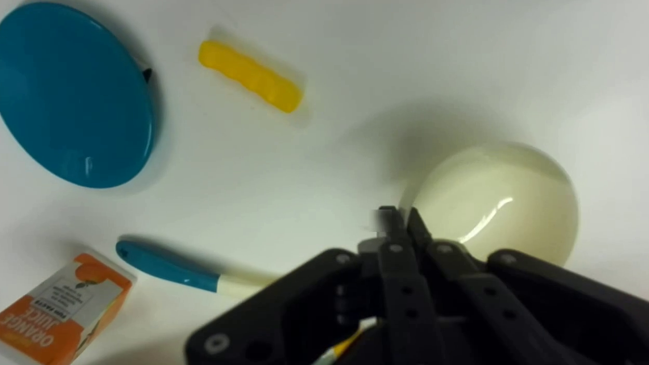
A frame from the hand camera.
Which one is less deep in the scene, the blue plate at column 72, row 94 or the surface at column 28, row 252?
The blue plate at column 72, row 94

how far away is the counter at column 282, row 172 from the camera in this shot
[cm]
20.9 centimetres

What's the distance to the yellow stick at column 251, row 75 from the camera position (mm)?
182 millimetres

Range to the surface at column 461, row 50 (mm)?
168 millimetres

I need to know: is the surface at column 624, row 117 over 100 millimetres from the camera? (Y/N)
Y

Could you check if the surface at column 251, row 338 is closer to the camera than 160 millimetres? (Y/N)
Y

